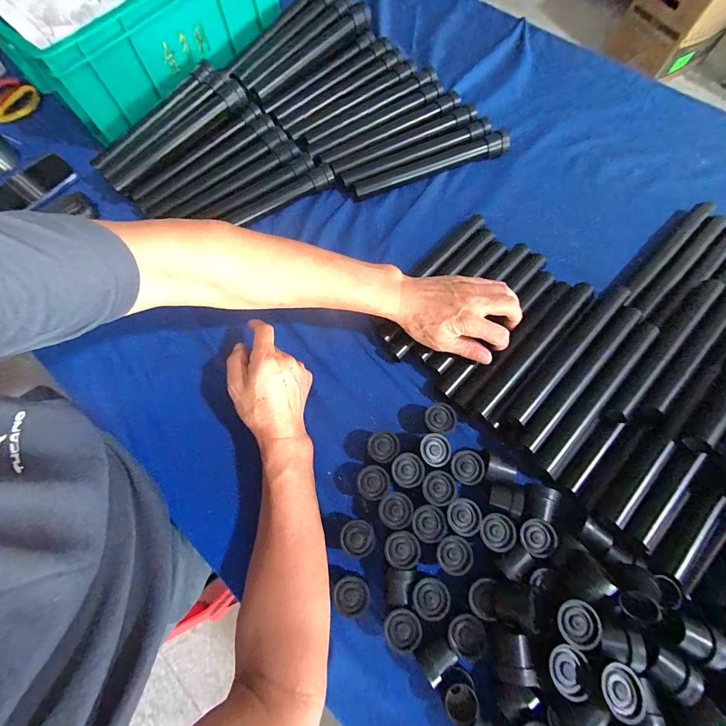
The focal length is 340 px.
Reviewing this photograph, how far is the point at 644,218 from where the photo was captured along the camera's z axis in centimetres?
49.1

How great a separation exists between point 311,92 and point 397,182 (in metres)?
0.24

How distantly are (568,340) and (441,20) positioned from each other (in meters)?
0.69

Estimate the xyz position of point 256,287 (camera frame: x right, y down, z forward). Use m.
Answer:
(-0.106, -0.075, 0.338)

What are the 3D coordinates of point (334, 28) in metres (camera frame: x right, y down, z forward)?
(-0.048, -0.572, 0.584)

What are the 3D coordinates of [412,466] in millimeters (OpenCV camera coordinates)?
(54, 113, 373)

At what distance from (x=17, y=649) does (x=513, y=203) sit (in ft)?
2.15

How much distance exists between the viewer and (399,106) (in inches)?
22.03

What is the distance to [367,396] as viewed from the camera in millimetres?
431

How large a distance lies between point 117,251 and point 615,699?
510mm

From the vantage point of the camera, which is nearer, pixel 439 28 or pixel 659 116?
pixel 659 116

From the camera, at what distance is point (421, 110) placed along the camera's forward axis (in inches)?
21.72

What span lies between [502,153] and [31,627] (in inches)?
28.07

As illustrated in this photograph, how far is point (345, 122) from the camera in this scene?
555 millimetres

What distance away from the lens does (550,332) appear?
0.42m

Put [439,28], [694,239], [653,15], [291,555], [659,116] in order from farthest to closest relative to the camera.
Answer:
[653,15] > [439,28] > [659,116] > [694,239] > [291,555]

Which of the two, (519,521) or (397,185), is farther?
(397,185)

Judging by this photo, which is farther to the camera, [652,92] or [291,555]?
[652,92]

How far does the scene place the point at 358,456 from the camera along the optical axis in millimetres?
408

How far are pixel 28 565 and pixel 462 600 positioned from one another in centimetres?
33.9

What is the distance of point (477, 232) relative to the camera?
1.577 feet

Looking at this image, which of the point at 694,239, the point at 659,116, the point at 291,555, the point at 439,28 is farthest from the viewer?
the point at 439,28

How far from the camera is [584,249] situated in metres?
0.48
